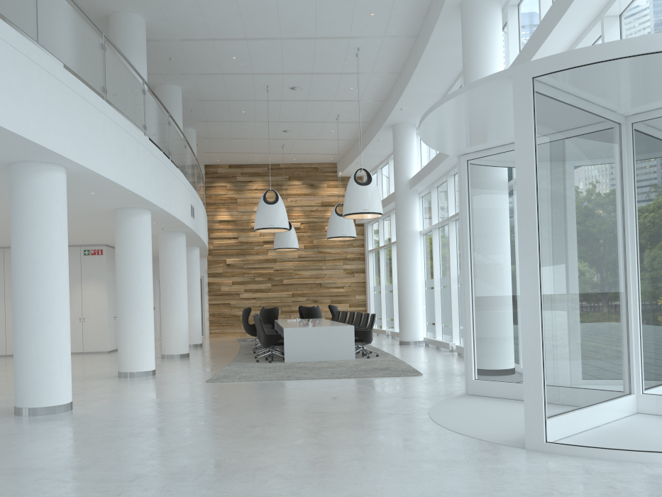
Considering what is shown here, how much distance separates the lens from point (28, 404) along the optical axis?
751 cm

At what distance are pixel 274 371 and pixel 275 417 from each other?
4542mm

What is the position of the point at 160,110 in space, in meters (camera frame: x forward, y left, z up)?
(12.26, 3.26, 2.63)

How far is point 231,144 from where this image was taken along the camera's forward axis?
2168 centimetres

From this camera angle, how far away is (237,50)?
13.8 metres

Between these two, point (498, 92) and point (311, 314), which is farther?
point (311, 314)

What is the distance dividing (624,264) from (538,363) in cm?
102

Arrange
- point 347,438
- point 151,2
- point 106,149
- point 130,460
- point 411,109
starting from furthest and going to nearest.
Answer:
point 411,109
point 151,2
point 106,149
point 347,438
point 130,460

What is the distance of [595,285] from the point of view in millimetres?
4860

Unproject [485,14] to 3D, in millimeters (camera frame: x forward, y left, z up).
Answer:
(10420, -2491, 3752)

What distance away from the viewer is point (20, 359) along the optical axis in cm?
758

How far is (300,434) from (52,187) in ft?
14.6

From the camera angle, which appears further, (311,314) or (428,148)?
(311,314)

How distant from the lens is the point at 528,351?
5.14 meters

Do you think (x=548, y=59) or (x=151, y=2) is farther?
(x=151, y=2)

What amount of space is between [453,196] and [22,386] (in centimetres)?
1064

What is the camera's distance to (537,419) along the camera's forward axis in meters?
5.05

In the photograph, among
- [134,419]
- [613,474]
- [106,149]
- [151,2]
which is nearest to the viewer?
[613,474]

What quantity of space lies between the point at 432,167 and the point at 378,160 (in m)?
7.34

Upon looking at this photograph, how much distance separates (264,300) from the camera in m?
24.4

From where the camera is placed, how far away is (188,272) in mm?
19079

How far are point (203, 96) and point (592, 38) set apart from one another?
11.3 metres

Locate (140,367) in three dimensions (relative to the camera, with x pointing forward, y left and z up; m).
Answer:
(11.35, 3.47, -2.17)
